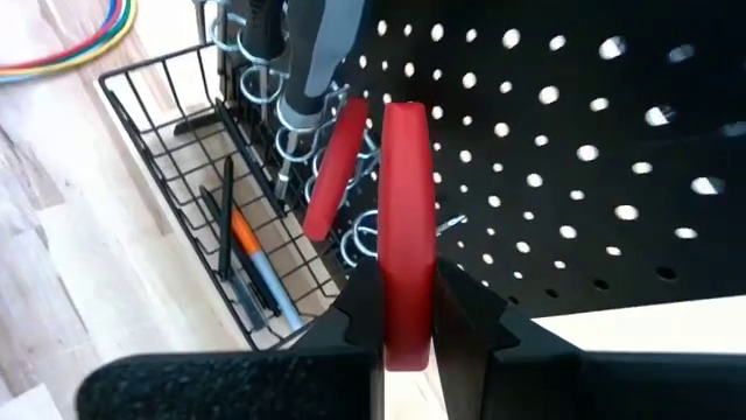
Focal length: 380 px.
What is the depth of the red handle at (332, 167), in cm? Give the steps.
True size: about 1.4 cm
Edges: (321, 164), (352, 174)
Size in pixels = sqrt((352 - 321)^2 + (174 - 164)^2) = 33 px
Distance = focal length * true size / size in pixels = 380 * 1.4 / 33 = 16.1 cm
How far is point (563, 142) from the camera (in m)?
0.14
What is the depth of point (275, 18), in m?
0.18
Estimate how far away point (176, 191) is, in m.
0.37
